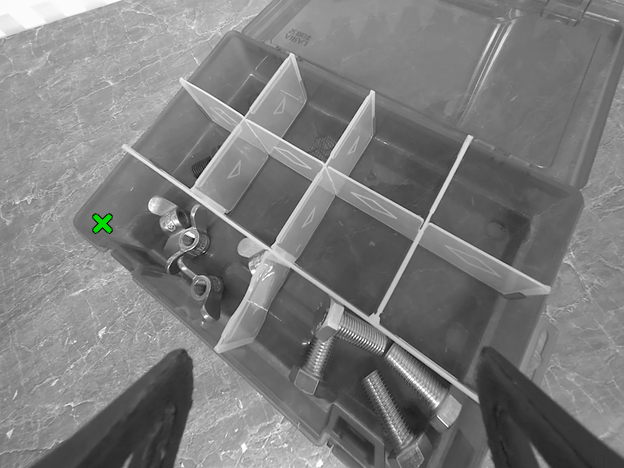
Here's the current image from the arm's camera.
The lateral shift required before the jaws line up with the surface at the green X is 18.2 centimetres to the left.
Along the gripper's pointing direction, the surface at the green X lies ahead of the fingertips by 14.3 centimetres.
